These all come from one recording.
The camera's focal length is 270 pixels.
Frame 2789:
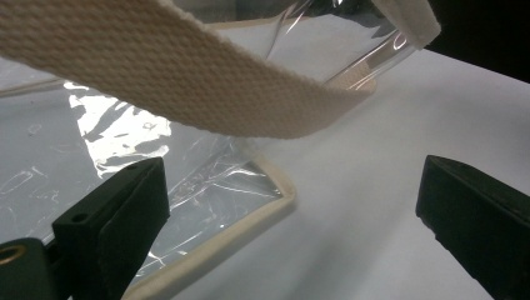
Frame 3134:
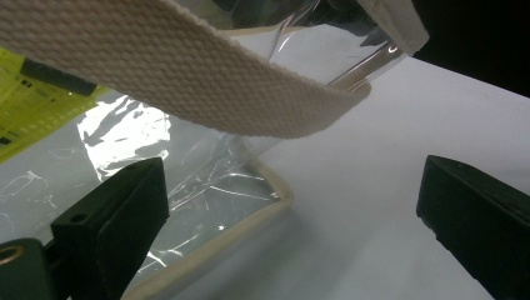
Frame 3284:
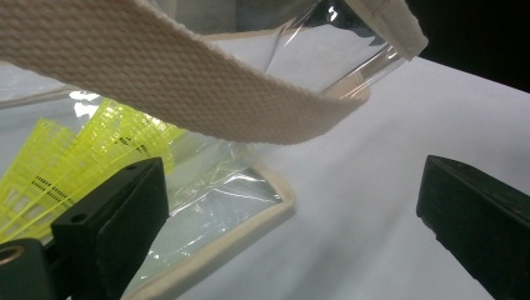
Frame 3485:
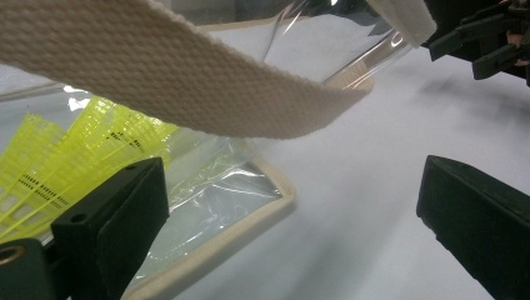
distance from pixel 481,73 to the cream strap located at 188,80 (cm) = 35
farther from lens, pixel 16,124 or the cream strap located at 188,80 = pixel 16,124
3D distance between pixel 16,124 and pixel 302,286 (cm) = 25
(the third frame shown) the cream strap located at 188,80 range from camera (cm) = 6
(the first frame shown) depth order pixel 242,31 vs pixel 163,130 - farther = pixel 242,31
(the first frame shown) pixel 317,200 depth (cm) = 20
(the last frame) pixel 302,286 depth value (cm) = 15
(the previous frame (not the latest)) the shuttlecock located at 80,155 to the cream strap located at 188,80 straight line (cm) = 13
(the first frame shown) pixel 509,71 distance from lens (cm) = 55
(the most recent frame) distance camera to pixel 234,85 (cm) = 6
